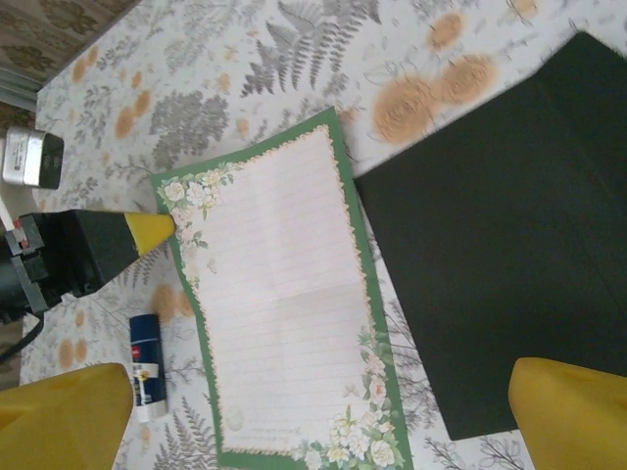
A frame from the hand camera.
Hooking the black envelope and towing it rightward across the picture would take it which way, away from the centre or toward the centre?
away from the centre
Suppose the right side of the image were blacked out. Would the black envelope be hidden?
yes
